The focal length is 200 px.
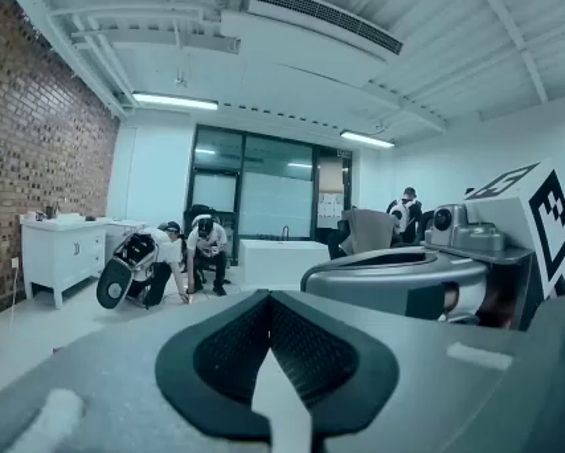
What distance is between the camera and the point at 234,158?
11.639 ft

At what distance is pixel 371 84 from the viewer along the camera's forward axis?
231.0 cm

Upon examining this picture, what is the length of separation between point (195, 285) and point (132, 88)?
9.142ft

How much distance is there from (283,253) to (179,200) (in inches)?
75.96

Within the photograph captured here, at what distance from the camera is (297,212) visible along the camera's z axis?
412.9 cm

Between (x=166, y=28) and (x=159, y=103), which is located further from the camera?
(x=159, y=103)

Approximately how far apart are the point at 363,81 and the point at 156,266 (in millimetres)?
3030

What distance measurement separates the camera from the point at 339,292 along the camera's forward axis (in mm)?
105

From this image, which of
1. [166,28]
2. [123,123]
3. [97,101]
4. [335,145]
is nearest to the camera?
[166,28]

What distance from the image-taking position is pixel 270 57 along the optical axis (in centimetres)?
151.0

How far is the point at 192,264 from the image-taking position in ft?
7.03

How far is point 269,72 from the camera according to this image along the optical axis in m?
2.07

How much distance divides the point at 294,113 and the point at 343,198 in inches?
87.43

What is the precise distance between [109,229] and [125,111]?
1.96m

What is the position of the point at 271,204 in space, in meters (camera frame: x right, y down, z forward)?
(-0.206, -0.429, 3.911)

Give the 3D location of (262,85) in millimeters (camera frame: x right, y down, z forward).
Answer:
(-256, -1980, 2369)

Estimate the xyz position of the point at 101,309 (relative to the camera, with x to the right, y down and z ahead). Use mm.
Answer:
(-1669, 860, 1436)

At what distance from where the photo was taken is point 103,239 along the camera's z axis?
1.97 metres

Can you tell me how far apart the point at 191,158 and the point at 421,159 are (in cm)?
462.5

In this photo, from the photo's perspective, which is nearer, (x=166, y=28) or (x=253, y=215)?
(x=166, y=28)

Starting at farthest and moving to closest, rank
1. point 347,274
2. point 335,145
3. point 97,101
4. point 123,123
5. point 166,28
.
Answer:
point 335,145 → point 123,123 → point 97,101 → point 166,28 → point 347,274

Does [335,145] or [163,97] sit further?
[335,145]

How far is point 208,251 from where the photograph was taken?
2.35 meters
